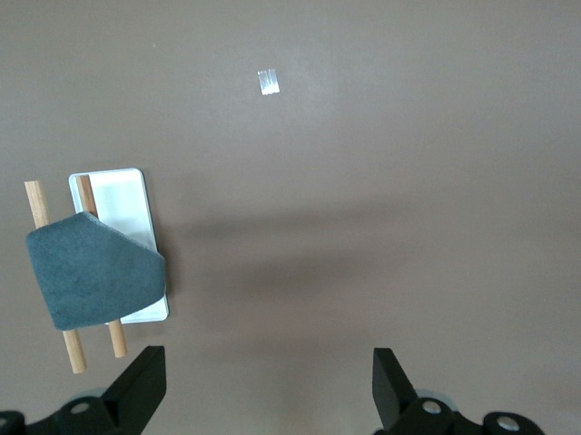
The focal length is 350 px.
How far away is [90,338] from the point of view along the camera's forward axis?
22.67 inches

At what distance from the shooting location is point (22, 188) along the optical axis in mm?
523

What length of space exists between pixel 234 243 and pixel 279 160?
143 millimetres

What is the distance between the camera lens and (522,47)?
0.484m

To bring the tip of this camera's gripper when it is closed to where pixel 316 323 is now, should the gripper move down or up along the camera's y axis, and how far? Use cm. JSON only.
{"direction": "down", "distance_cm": 10.3}

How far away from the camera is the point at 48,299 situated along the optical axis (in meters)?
0.412

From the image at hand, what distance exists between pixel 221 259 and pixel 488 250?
0.417 m

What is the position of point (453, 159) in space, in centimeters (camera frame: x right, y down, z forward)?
(23.6, -9.2, 51.6)

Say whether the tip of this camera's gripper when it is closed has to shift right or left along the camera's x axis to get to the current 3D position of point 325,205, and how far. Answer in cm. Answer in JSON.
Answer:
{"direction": "right", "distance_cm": 5.8}

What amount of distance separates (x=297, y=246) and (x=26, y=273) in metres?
0.430

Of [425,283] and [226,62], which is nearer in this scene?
[226,62]

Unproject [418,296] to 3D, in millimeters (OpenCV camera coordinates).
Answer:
(201, 121, 561)

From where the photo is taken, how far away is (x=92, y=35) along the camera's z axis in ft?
1.573

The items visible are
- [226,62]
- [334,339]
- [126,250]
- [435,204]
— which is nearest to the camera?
[126,250]

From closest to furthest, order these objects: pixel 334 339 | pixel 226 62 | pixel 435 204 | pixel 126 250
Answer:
pixel 126 250
pixel 226 62
pixel 435 204
pixel 334 339

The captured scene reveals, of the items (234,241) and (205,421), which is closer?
(234,241)

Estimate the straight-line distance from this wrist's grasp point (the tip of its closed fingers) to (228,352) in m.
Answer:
0.455

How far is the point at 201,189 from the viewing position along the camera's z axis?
0.524 m

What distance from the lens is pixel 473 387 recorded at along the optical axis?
1.956 feet

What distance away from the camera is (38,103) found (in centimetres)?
49.8

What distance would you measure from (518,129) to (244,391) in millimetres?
597

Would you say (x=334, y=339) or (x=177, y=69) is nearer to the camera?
(x=177, y=69)

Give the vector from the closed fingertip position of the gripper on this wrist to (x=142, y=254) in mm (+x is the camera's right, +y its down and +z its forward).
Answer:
(-190, -19, 300)

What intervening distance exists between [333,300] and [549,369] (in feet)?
1.279

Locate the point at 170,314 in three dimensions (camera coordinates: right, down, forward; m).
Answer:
(-0.199, 0.150, 0.567)

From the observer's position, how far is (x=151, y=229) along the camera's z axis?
1.748ft

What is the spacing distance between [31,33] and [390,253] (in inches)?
23.57
